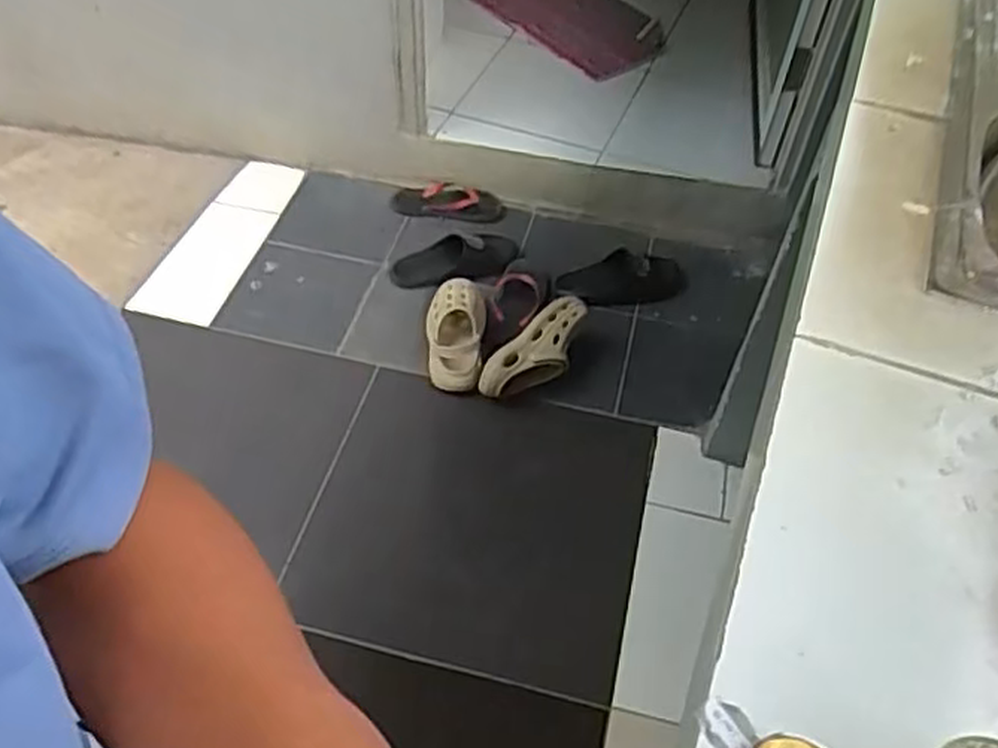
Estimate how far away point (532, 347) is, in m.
1.71
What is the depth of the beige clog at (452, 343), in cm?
181.9
